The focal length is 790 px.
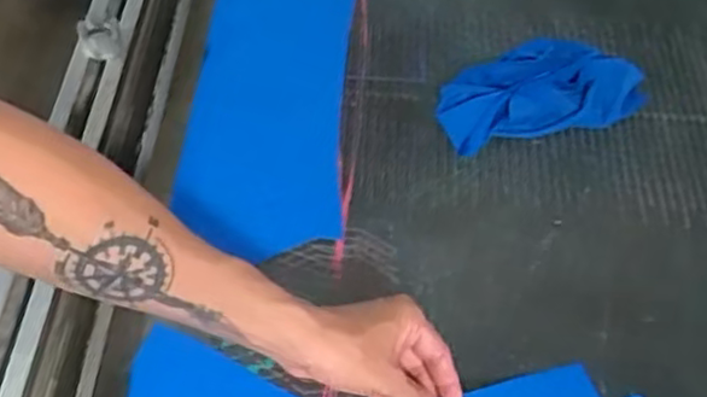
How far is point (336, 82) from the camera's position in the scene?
2.531 feet

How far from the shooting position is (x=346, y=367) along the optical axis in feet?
1.715

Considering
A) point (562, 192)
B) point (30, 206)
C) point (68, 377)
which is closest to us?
point (30, 206)

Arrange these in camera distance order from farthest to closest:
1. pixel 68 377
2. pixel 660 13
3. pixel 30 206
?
1. pixel 660 13
2. pixel 68 377
3. pixel 30 206

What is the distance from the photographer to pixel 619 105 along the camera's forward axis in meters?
0.748

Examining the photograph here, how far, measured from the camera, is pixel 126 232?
1.505 ft

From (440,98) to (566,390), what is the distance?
294 millimetres

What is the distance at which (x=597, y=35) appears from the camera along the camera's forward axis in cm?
81.2

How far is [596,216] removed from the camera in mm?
695

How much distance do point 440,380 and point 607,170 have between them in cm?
27.7

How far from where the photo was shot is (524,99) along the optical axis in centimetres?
73.9

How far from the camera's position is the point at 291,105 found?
784 millimetres

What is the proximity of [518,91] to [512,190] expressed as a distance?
0.100 m

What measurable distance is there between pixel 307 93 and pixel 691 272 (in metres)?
0.390

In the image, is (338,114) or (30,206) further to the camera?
(338,114)

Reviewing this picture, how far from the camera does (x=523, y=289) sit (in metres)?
0.655

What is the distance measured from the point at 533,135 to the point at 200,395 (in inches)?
14.99

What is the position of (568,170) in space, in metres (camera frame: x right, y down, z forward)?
(0.198, -0.025, 0.719)

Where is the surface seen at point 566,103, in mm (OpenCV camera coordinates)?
(202, -90, 743)

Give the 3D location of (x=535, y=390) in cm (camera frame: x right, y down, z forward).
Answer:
(14.0, 14.8, 60.6)

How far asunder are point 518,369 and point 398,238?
0.488 ft

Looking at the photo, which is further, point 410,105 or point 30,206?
point 410,105
